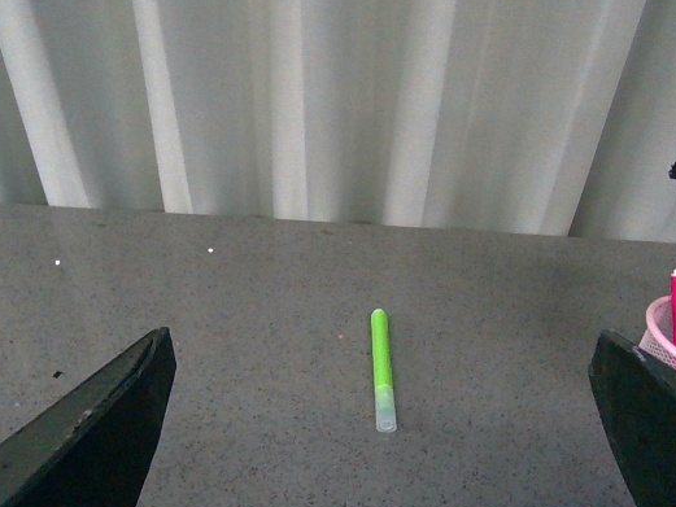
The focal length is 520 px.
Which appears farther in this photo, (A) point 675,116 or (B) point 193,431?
(A) point 675,116

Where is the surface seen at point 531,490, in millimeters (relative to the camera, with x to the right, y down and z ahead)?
(137, 168, 369)

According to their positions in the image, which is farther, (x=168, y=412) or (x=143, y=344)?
(x=168, y=412)

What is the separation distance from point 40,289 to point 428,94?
461 millimetres

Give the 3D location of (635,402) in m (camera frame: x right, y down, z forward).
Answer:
(0.050, 0.025, 0.087)

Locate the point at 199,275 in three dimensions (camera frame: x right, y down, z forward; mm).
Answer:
(-151, 24, 560)

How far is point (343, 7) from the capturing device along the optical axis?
0.539m

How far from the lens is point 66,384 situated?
42.6 cm

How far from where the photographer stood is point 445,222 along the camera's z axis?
683 mm

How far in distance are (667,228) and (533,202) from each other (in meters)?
0.180

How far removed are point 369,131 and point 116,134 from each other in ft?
1.066

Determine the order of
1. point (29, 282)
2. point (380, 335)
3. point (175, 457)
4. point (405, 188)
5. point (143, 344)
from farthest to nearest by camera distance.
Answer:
point (405, 188), point (29, 282), point (380, 335), point (175, 457), point (143, 344)

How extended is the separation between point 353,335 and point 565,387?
0.191m

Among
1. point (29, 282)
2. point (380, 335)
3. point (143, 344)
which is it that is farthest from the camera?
point (29, 282)

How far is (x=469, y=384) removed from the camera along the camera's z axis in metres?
0.449

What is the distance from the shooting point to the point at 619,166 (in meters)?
0.657

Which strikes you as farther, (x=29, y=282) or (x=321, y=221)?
(x=321, y=221)

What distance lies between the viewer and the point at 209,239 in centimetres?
62.5

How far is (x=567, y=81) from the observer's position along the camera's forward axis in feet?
1.854

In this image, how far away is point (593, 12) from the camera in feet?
1.704

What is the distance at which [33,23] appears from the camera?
535mm

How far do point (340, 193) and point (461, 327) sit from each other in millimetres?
244

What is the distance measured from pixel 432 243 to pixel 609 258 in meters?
0.216
